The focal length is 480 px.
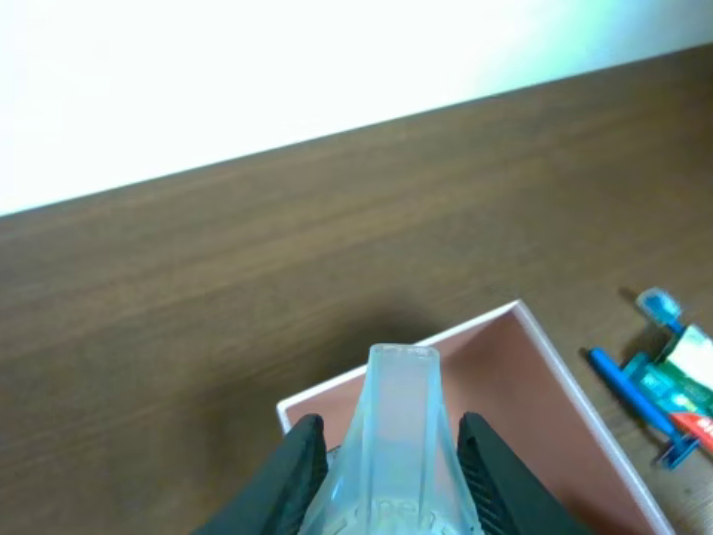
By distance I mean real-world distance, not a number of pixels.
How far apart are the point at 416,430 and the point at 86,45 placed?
1.368 ft

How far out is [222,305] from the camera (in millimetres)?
443

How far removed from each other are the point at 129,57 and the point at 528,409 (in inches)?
16.93

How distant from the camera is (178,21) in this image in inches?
15.36

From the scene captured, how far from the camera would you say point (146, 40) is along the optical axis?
15.49 inches

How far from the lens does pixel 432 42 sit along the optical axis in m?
0.505

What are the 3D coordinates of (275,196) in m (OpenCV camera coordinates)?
(-0.083, -0.073, 0.509)

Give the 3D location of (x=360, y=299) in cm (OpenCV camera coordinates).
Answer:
(0.4, 3.0, 45.5)

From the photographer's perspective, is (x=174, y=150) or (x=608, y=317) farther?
(x=174, y=150)

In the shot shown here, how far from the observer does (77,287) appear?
444mm

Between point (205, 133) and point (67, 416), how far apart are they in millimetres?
279

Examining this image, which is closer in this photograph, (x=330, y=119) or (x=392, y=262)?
(x=392, y=262)

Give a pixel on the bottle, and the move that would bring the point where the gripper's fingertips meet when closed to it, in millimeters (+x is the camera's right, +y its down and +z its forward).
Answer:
(398, 431), offset (0, -7, -17)

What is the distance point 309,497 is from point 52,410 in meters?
0.391

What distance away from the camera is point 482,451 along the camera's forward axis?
7.5cm

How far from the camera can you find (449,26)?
0.493 metres

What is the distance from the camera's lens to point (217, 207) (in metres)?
0.498
